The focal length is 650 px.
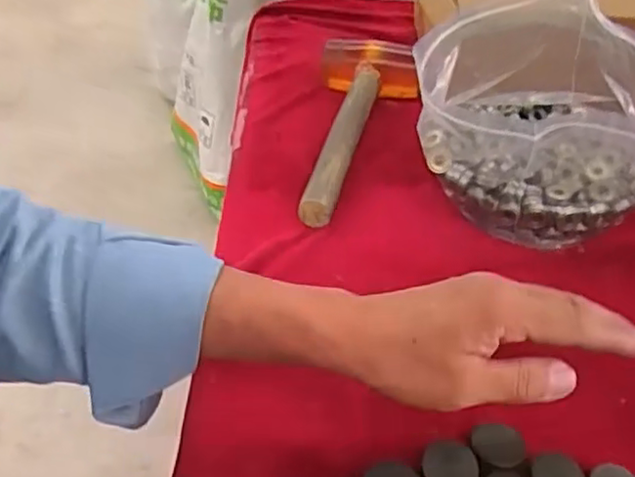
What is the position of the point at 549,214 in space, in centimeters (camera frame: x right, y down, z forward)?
(18.9, -1.9, 51.8)

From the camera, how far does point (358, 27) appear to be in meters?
0.896

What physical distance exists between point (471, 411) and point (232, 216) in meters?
0.281

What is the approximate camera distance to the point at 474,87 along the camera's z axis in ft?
1.835

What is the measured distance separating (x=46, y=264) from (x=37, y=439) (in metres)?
0.984

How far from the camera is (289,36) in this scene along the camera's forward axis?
859 mm

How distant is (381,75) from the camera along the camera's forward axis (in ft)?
2.310

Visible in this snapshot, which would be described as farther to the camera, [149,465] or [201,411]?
[149,465]

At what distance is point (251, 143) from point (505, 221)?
287mm

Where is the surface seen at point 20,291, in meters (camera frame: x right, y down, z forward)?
(-0.153, 0.028, 0.348)

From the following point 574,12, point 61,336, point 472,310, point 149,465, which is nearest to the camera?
point 472,310

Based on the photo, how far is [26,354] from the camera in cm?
35.9

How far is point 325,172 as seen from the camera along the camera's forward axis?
0.566m

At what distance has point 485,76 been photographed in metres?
0.549

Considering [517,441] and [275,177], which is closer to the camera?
[517,441]

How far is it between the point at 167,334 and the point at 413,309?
0.137 m

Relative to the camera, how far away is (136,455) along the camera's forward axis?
1163 millimetres

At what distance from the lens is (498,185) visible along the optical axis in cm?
51.8

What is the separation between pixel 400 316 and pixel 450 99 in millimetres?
297

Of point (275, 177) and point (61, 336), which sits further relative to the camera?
point (275, 177)

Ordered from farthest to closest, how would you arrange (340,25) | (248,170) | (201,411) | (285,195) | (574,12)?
(340,25) → (248,170) → (285,195) → (574,12) → (201,411)

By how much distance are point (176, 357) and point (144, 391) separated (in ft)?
0.094

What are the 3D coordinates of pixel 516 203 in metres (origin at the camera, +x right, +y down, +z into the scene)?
(0.162, -0.028, 0.519)
